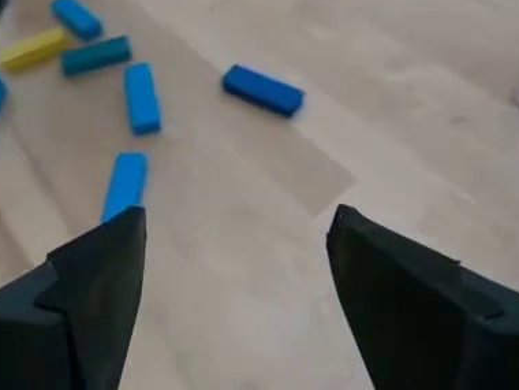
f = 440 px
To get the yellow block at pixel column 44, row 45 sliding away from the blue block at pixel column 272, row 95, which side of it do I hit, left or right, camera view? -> right
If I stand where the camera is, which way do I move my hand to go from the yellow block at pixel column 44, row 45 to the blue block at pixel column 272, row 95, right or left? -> right
